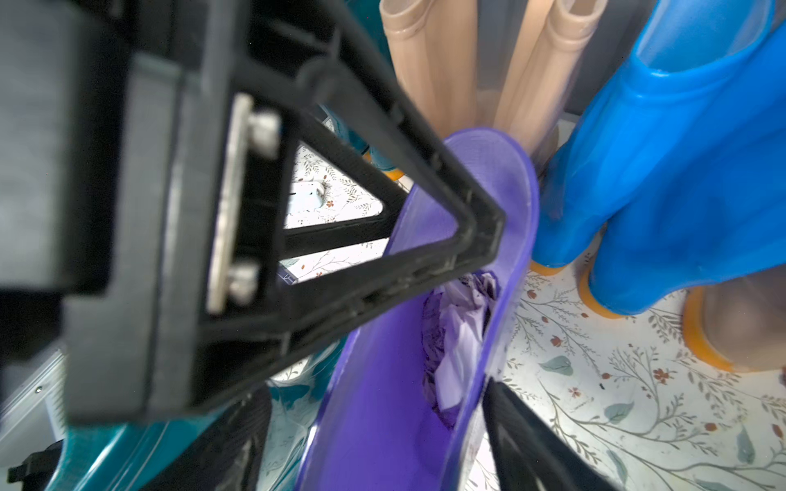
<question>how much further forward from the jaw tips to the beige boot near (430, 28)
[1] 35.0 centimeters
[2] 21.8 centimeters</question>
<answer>[2] 21.8 centimeters</answer>
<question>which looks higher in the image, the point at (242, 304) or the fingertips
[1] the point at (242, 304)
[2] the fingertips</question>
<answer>[1] the point at (242, 304)</answer>
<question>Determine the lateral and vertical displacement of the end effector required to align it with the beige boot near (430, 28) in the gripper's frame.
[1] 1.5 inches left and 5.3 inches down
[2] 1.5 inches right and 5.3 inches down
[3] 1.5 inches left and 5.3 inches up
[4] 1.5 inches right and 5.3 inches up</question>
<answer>[4] 1.5 inches right and 5.3 inches up</answer>
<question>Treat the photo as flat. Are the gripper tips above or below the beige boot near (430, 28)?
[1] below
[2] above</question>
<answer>[1] below</answer>
